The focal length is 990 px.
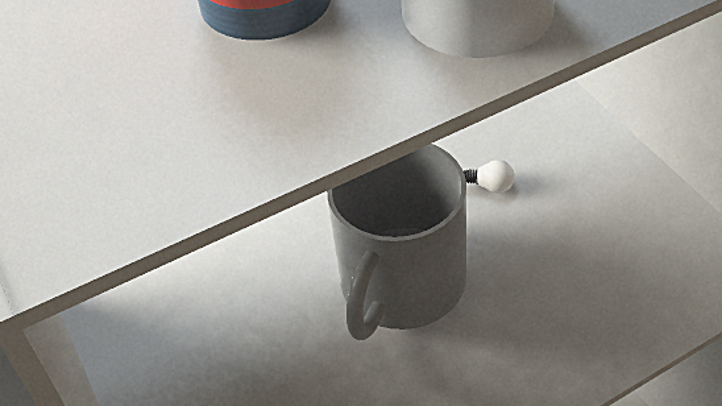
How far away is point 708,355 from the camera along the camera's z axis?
30.45 inches

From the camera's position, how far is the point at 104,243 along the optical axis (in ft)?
1.049

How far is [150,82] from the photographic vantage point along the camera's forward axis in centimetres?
37.0

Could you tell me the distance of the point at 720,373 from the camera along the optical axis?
76.9 cm

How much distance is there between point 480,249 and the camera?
67.4 centimetres

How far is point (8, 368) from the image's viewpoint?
3.296 feet

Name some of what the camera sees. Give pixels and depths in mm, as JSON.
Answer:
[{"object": "bulb", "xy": [493, 175], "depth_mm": 691}, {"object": "mug", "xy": [403, 264], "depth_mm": 587}]
